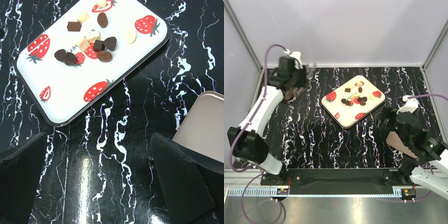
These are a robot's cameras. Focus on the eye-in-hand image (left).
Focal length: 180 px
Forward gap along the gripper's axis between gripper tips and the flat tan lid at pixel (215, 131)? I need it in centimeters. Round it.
11cm.
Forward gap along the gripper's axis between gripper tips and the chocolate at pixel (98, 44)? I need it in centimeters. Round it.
33cm.
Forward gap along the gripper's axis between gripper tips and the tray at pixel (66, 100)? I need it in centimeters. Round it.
23cm.
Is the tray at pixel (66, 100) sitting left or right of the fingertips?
Left.
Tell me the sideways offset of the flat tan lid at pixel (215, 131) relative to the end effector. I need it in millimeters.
Right by 214mm.
